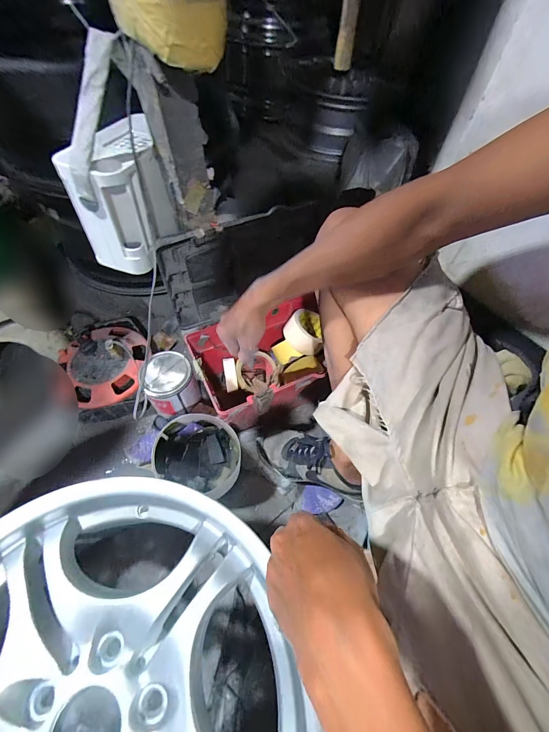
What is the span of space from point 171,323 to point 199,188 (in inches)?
16.74

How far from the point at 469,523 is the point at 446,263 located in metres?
0.391

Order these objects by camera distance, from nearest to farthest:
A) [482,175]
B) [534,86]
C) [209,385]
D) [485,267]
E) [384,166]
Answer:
[482,175]
[534,86]
[485,267]
[209,385]
[384,166]

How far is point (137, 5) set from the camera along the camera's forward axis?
283mm

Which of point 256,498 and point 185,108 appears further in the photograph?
point 256,498

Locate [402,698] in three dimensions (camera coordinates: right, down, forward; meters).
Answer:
(0.061, 0.159, 0.146)

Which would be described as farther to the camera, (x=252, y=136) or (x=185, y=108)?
(x=252, y=136)

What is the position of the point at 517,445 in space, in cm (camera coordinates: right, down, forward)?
(20.8, 6.8, 26.3)

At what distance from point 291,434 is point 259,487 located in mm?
124

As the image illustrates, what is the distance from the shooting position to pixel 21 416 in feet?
2.080

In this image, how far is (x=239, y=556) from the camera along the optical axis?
1.232 feet

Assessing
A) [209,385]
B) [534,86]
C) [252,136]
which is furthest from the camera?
[252,136]

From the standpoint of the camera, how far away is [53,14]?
451 millimetres

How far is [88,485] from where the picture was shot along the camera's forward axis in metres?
0.387

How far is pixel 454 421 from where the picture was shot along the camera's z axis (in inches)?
12.67

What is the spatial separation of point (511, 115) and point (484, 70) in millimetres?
60

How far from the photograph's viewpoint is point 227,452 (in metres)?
0.624

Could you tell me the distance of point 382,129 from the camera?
3.145ft

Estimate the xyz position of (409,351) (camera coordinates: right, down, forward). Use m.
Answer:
(0.172, -0.018, 0.391)

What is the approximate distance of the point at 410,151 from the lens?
2.823ft

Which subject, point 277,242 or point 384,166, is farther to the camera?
point 384,166

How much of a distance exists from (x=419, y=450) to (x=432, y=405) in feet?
0.183

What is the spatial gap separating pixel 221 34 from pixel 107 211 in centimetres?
24.2
